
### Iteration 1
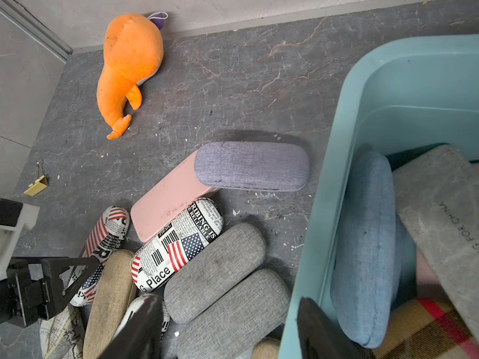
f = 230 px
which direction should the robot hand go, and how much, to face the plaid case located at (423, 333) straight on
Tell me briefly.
16 cm to the right and 10 cm down.
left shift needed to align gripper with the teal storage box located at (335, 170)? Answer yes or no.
No
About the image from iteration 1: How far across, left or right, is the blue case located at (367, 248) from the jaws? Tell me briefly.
Around 11 cm to the right.

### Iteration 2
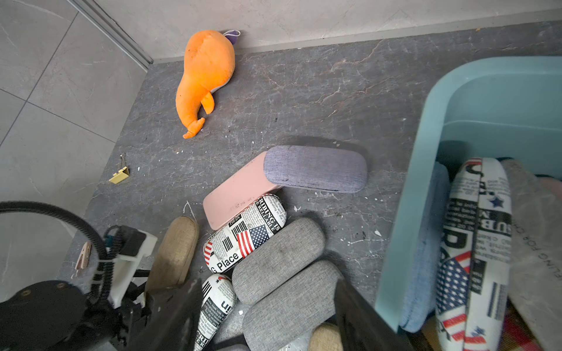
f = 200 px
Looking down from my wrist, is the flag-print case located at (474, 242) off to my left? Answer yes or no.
No
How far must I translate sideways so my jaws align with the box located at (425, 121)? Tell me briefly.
11 cm to the right, more or less.

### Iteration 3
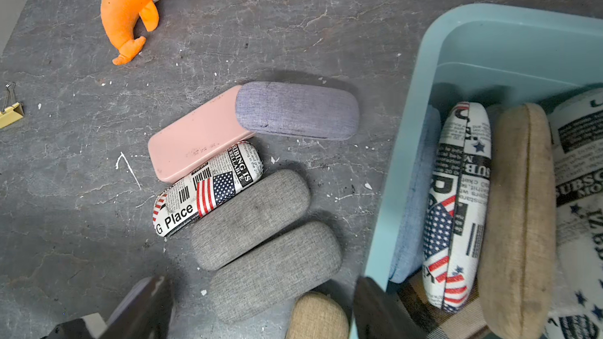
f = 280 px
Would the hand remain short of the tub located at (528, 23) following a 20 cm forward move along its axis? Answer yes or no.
No

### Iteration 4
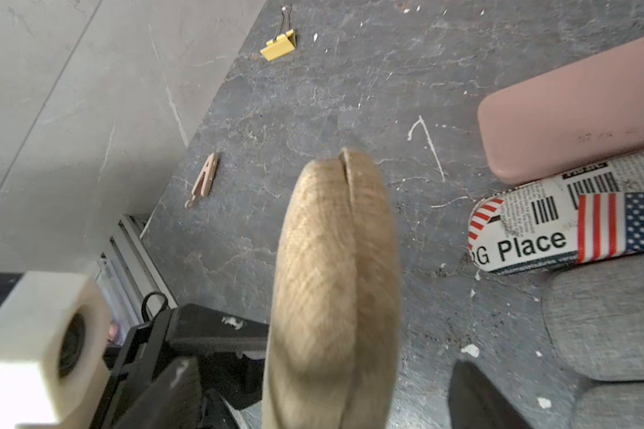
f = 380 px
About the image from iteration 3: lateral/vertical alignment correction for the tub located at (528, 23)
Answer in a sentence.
I'd say 18 cm to the right and 6 cm up.
